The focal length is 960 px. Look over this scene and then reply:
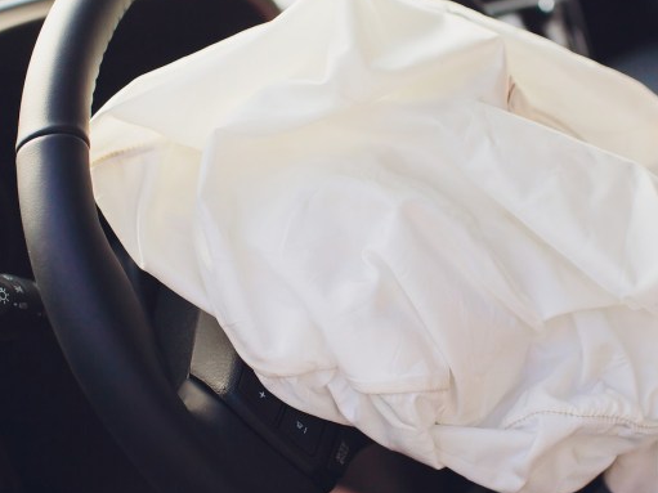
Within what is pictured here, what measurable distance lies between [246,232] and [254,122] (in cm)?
6

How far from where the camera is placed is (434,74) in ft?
1.86

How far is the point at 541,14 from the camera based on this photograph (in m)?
1.38

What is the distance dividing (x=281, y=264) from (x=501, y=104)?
17 centimetres

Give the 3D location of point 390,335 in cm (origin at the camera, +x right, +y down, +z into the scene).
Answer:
(3, 5, 51)

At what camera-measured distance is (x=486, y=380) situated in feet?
1.75

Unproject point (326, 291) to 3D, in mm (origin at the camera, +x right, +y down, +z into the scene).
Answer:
(-1, 24, 515)

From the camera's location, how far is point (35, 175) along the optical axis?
508mm

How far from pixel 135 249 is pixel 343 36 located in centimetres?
17

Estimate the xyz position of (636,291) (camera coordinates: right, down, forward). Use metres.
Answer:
(0.17, 0.02, 0.51)

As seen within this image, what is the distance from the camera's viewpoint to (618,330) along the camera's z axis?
56cm

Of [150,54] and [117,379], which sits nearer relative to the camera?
[117,379]

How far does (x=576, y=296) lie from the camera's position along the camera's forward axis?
1.77 ft

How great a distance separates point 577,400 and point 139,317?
25cm

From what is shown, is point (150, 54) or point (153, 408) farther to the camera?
point (150, 54)

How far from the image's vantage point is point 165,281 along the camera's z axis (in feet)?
1.82

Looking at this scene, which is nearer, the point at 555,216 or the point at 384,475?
the point at 555,216

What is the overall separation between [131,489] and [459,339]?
43 centimetres

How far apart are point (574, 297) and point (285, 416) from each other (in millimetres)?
182

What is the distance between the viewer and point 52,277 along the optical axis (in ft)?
1.62

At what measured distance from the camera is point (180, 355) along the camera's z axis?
2.00ft
